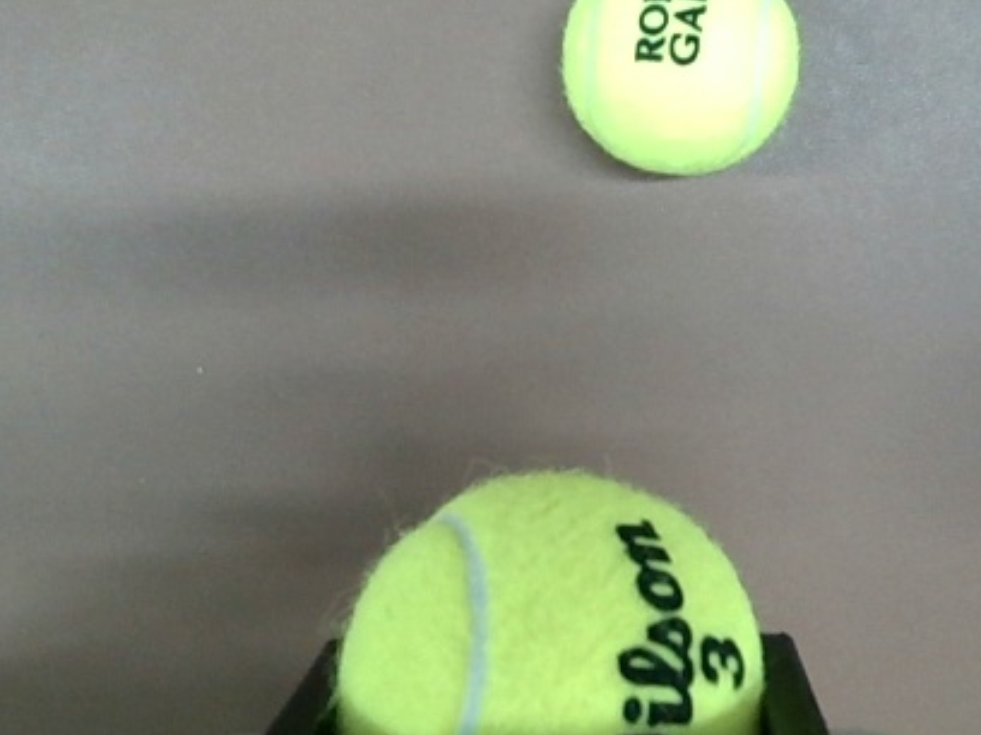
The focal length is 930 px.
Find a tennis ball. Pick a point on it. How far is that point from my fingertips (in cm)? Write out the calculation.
Where the fingertips would meet: pixel (559, 673), depth ≈ 16.4 cm
Tennis ball: pixel (549, 714), depth ≈ 11.3 cm
Forward = object depth - fingertip depth = 11.3 - 16.4 = -5.1 cm
Right of the fingertips ≈ 0.2 cm
Down from the fingertips ≈ -1.4 cm
Total distance = √(forward² + right² + down²) = √((-5.1)² + 0.2² + (-1.4)²) = 5.3 cm
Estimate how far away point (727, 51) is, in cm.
24.7
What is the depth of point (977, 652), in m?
0.342
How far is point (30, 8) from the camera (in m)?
0.309
